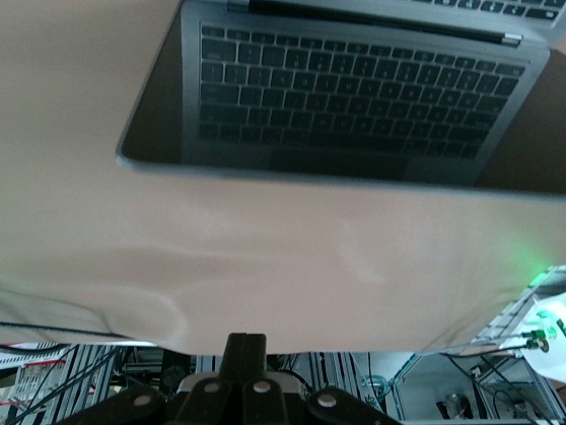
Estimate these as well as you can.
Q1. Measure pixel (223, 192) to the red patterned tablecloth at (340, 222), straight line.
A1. The camera can't see the red patterned tablecloth from here.

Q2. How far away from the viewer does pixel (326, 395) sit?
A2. 11.1 cm

